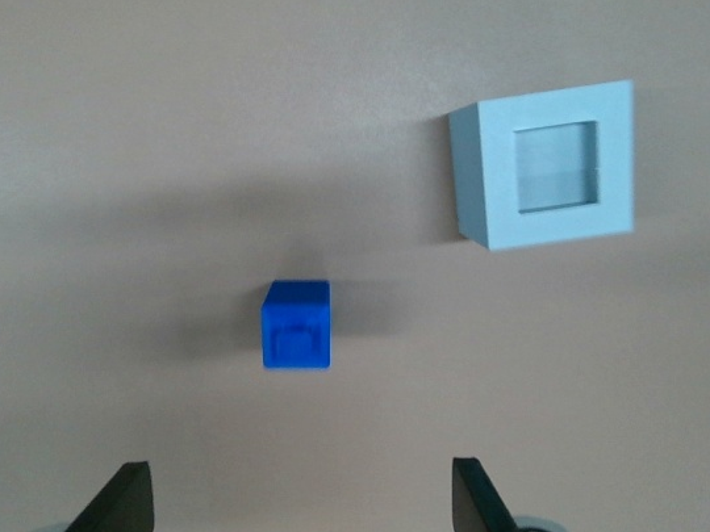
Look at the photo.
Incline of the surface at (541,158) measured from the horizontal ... 3 degrees
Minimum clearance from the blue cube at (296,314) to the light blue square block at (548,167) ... 0.098 metres
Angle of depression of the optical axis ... 80 degrees
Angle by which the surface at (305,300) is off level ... 87 degrees
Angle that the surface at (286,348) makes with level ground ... 6 degrees
